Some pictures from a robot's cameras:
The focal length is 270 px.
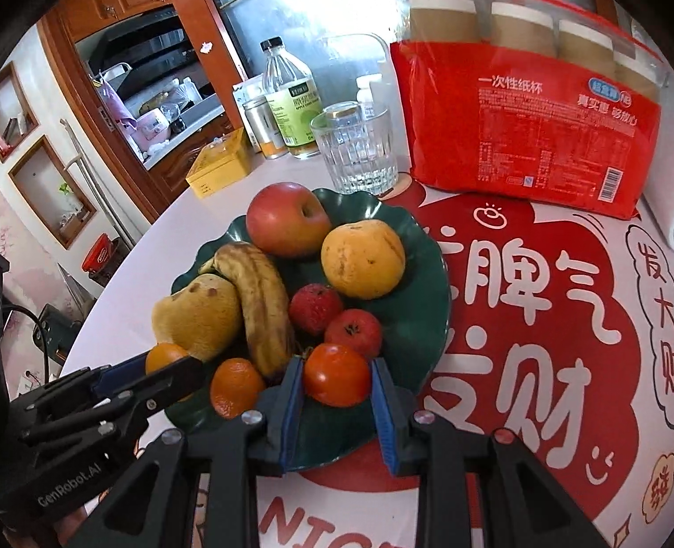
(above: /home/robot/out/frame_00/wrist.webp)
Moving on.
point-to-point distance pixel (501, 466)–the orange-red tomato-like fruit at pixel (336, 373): 7.5 centimeters
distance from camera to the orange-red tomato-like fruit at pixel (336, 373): 10.8 centimeters
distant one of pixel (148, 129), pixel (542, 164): Pixel (148, 129)
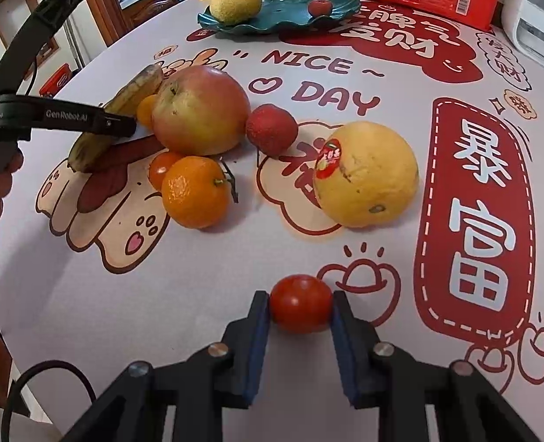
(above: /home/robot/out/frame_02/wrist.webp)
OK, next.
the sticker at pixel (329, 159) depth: 11.8 centimeters
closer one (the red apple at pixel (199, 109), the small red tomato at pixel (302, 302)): The small red tomato
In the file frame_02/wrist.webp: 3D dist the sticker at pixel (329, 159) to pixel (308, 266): 5.7 centimeters
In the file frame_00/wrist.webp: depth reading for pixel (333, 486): 12.2 centimeters
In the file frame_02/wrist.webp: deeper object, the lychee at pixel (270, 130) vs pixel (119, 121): Pixel (119, 121)
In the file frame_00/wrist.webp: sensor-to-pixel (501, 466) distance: 4.9 centimeters
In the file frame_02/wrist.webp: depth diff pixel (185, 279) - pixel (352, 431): 5.1 centimeters
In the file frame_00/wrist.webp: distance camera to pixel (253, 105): 35.8 centimeters
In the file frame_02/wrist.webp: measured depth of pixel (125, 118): 20.1 centimeters
